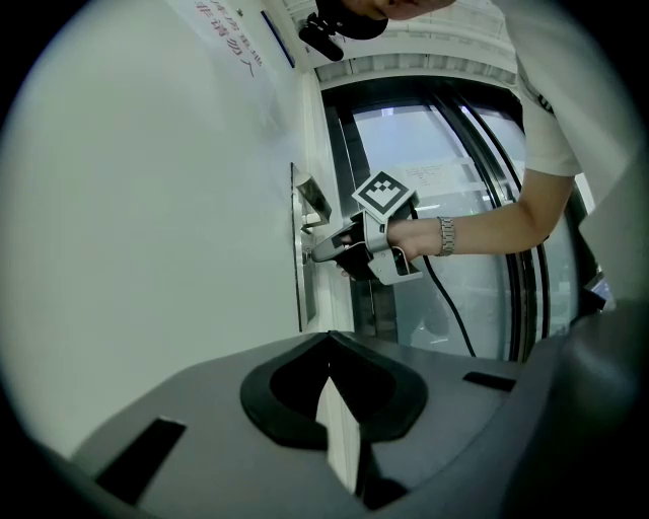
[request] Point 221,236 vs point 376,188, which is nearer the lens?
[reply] Point 221,236
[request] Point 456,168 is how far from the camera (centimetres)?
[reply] Approx. 62.6 cm
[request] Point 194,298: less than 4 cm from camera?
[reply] No
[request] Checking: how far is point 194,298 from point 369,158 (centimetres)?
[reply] Approx. 100.5 cm
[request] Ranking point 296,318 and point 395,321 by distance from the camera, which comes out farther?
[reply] Point 395,321
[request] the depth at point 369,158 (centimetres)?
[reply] Approx. 79.5 cm
